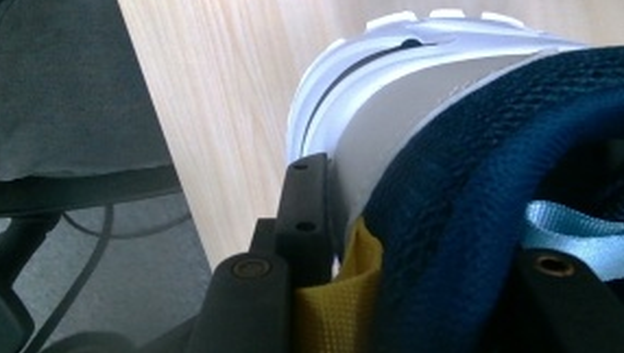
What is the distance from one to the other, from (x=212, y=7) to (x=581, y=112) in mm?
305

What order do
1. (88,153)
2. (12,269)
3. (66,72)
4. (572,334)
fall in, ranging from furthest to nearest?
1. (12,269)
2. (88,153)
3. (66,72)
4. (572,334)

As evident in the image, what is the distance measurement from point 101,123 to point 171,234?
68.3 cm

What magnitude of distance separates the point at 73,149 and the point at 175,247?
675 millimetres

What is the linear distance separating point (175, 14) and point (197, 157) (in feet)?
0.346

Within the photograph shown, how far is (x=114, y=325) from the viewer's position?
1.173 m

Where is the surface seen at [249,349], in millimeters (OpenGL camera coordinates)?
(-7, -21, -58)

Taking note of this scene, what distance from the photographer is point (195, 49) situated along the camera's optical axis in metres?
0.342

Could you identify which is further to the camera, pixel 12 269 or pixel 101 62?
pixel 12 269

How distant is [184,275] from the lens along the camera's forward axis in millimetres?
1125

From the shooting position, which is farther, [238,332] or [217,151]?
[217,151]

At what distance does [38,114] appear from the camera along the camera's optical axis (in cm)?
44.0

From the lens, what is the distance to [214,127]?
35.9 cm

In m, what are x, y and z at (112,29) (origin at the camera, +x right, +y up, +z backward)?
(-0.181, 0.134, -0.434)

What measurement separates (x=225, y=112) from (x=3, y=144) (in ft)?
0.806

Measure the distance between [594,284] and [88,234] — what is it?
1.182 m

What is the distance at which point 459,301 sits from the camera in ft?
0.221

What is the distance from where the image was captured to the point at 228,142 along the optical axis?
362 mm

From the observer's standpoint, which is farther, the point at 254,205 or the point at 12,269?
the point at 12,269

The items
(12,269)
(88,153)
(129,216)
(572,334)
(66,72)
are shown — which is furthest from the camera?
(129,216)

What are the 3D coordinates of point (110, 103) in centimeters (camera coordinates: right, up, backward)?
(-18.5, 6.8, -44.2)

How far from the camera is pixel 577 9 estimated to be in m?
0.326

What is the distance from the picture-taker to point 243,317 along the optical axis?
6.3 cm
